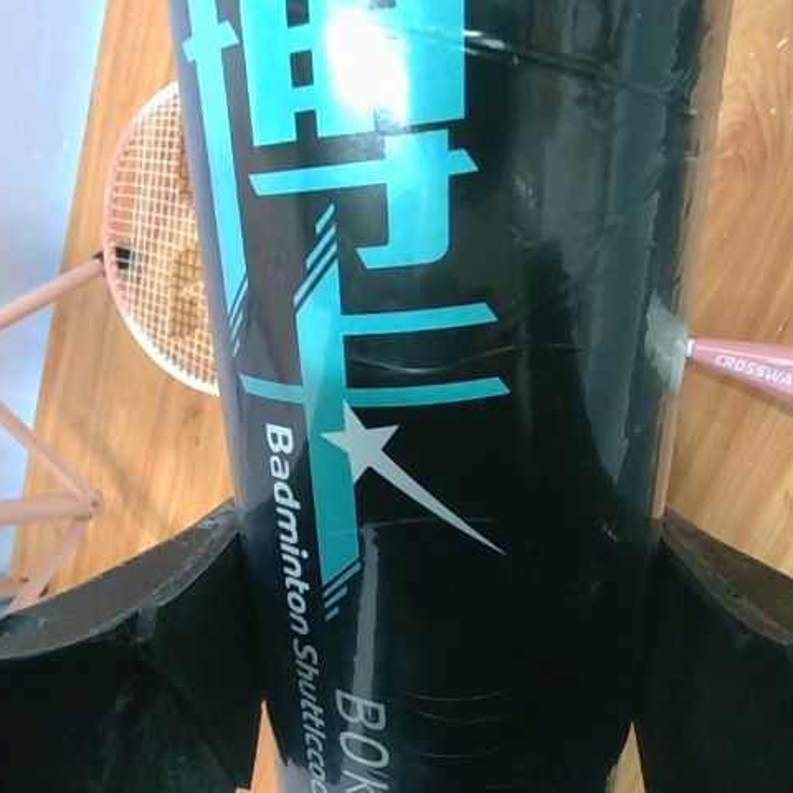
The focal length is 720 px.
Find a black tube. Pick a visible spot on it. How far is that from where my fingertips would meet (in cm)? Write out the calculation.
Where the fingertips would meet: at (452, 487), depth ≈ 14.9 cm
Black tube: at (448, 147), depth ≈ 6.5 cm
Forward = object depth - fingertip depth = 6.5 - 14.9 = -8.4 cm
Right of the fingertips ≈ 0.0 cm
Down from the fingertips ≈ -4.1 cm
Straight-line distance = sqrt(forward^2 + right^2 + down^2) = sqrt((-8.4)^2 + 0.0^2 + (-4.1)^2) = 9.3 cm
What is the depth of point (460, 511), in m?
0.078
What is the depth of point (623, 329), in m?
0.076
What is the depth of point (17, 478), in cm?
70.3
